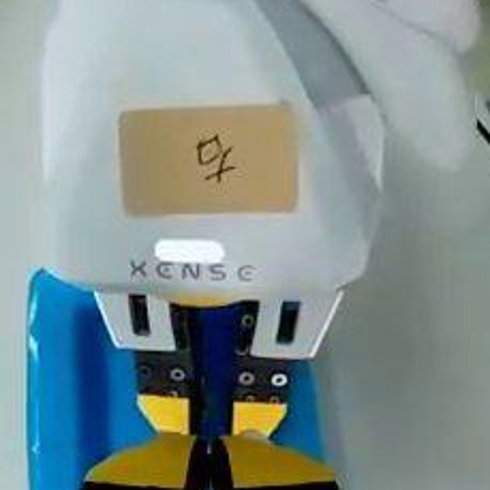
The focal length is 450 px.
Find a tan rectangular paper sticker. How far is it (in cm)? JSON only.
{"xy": [193, 157], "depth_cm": 6.1}
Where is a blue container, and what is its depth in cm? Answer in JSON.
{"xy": [84, 418], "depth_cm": 21.2}
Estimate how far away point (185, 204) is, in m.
0.06
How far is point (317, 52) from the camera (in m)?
0.06
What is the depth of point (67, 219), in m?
0.07
